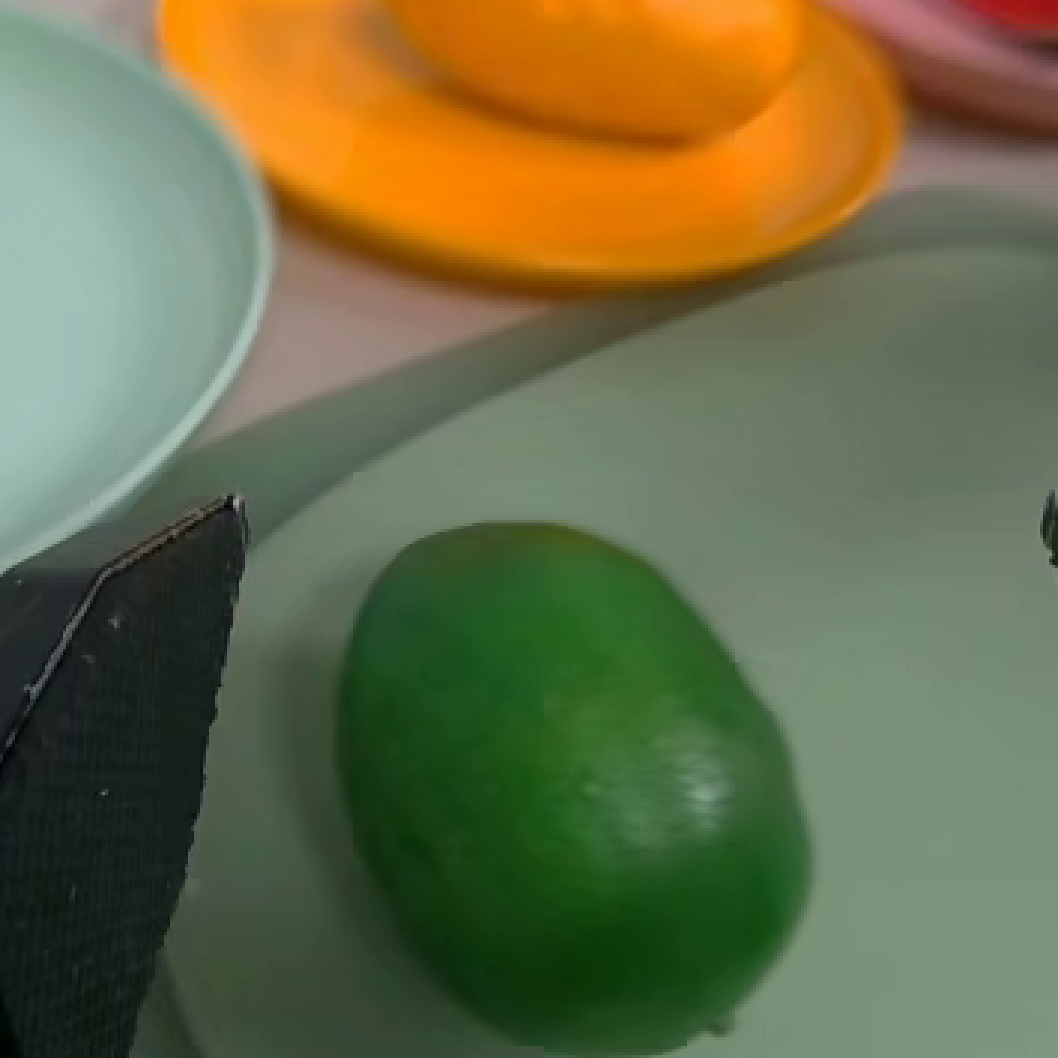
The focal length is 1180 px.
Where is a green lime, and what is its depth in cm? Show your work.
Location: (569, 784)
Edge pixels: (440, 533), (693, 1038)
Size in the image = sqrt((693 - 440)**2 + (1038 - 533)**2) = 565 px
Real size ~ 7.0 cm
Depth = focal length * real size / size in the image = 1180 * 7.0 / 565 = 14.6 cm
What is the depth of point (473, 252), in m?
0.25
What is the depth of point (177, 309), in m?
0.24
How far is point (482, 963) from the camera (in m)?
0.14
